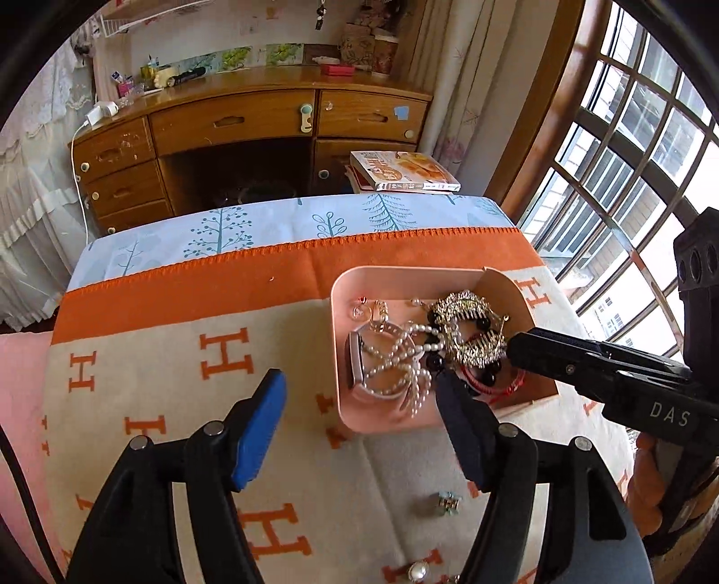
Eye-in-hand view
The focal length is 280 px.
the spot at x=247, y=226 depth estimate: 296 mm
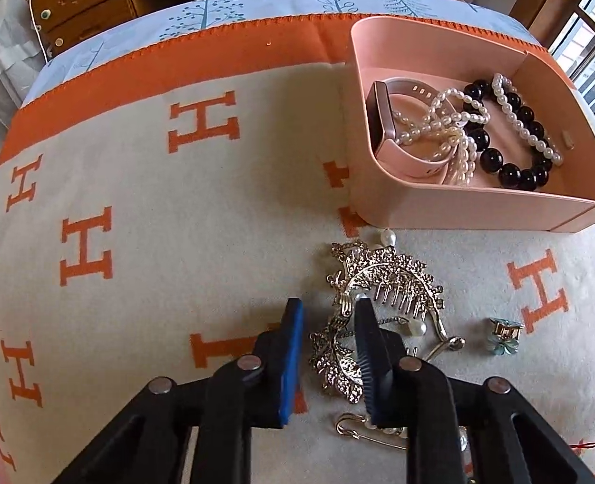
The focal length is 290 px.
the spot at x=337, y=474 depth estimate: 106 mm
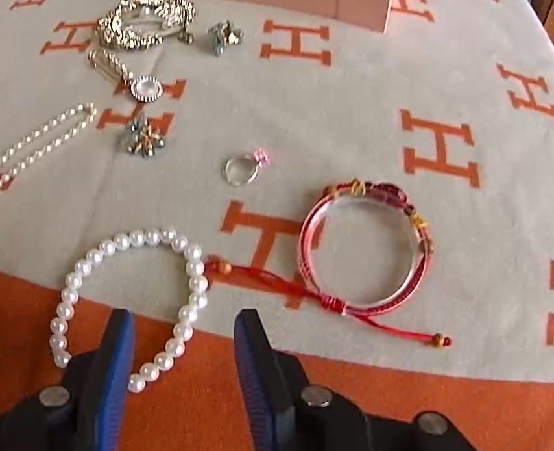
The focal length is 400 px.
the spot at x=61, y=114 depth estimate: 210 mm
